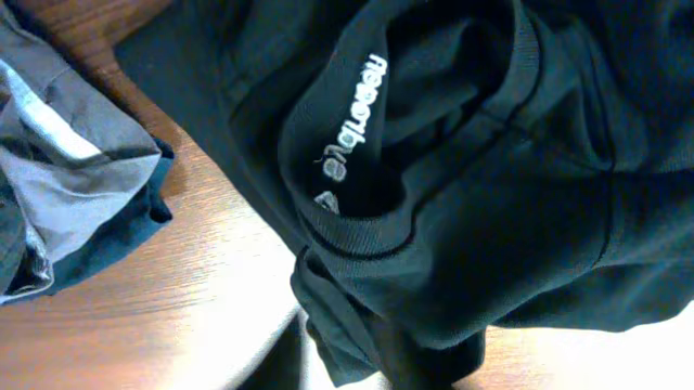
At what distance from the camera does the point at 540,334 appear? Approx. 24.0cm
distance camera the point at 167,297 Approx. 27.0cm
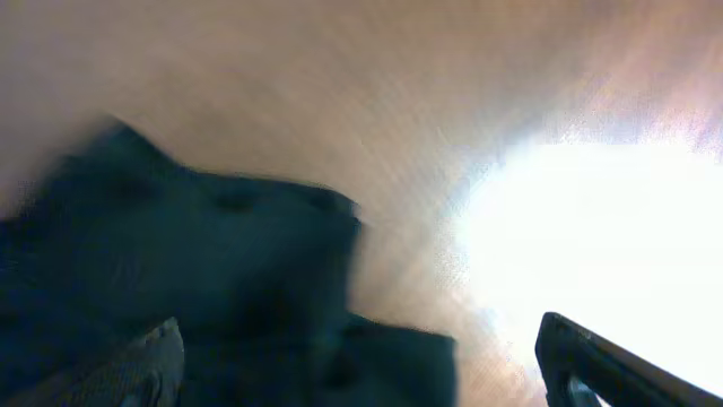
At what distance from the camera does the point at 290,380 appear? Approx. 21.0cm
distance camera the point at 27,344 Approx. 19.4cm
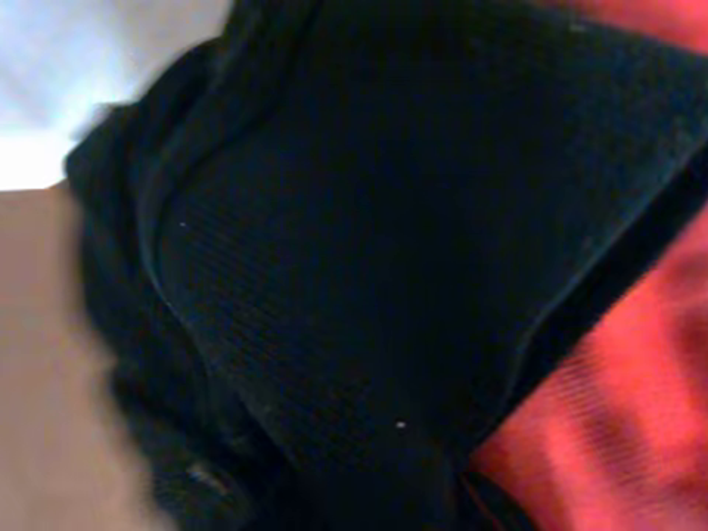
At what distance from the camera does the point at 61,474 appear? Approx. 38.5cm
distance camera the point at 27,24 Approx. 23.5cm
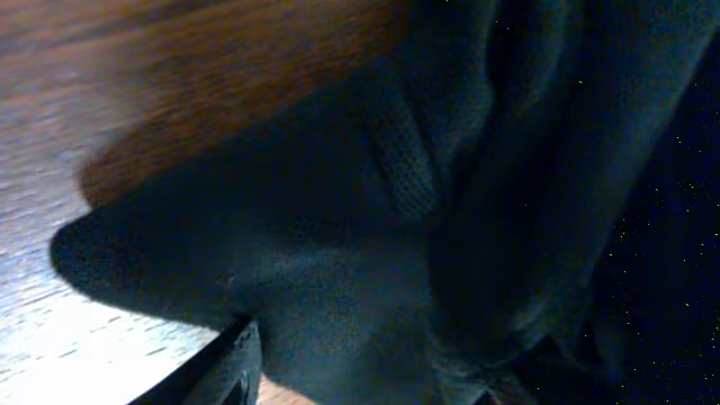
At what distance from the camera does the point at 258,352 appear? Approx. 9.3cm
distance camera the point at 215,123 Approx. 6.9cm
